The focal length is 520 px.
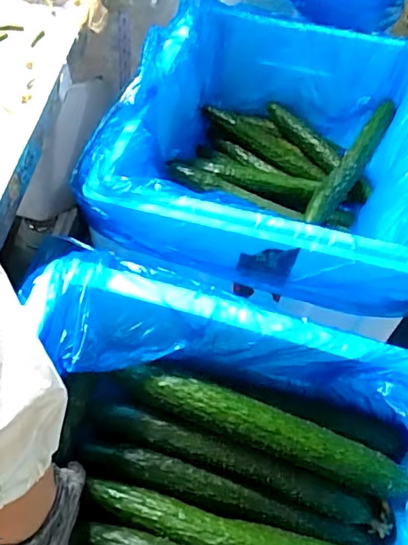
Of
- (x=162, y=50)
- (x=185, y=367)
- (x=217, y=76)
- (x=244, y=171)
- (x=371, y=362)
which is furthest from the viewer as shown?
(x=217, y=76)

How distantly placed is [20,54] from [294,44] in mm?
422

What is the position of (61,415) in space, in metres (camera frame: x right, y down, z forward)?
(-0.088, 0.088, 0.312)

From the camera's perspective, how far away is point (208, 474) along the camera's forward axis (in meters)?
0.460

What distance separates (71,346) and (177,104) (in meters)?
0.441

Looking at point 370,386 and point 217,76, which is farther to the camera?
point 217,76

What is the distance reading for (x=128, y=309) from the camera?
0.431m

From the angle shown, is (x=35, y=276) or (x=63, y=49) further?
(x=63, y=49)

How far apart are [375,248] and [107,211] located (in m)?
0.284

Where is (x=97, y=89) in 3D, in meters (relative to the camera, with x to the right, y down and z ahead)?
(-0.179, -0.308, 0.866)

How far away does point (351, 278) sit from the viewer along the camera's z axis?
1.785ft

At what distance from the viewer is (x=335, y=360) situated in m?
0.421

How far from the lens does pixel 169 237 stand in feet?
1.851

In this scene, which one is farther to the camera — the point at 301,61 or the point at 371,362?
the point at 301,61

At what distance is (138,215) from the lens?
0.557 meters

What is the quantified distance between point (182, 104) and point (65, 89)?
0.225m

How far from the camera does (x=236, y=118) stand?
33.08 inches

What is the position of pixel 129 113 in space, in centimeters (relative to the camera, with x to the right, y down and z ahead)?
(-9.3, -19.7, 63.7)

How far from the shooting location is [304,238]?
1.761ft

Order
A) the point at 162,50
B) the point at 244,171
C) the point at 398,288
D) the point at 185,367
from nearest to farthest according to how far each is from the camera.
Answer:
the point at 185,367
the point at 398,288
the point at 162,50
the point at 244,171

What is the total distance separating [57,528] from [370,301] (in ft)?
1.235

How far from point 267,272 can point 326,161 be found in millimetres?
322

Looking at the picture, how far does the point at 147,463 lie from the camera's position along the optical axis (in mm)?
457
